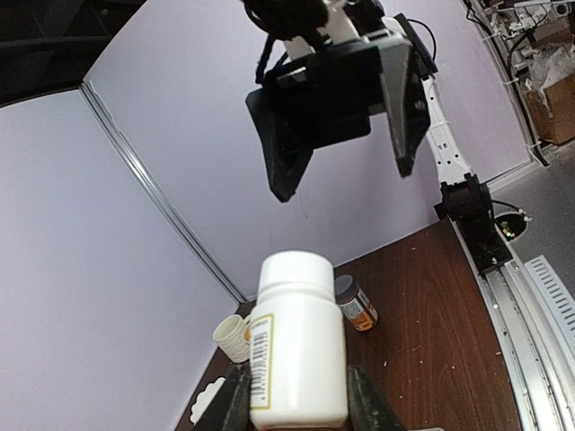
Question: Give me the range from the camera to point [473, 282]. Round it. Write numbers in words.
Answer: forty-seven centimetres

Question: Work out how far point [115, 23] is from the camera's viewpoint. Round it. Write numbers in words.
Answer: two hundred seventeen centimetres

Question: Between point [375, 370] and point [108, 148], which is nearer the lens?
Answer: point [375, 370]

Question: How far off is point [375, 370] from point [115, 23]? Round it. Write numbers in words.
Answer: three hundred forty-one centimetres

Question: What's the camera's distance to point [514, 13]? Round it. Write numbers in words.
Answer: forty-four centimetres

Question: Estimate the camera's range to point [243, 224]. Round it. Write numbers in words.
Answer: ninety-one centimetres

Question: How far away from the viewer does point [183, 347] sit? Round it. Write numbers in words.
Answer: seventy-six centimetres

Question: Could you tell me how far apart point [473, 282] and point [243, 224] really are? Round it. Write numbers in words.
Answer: sixty-six centimetres

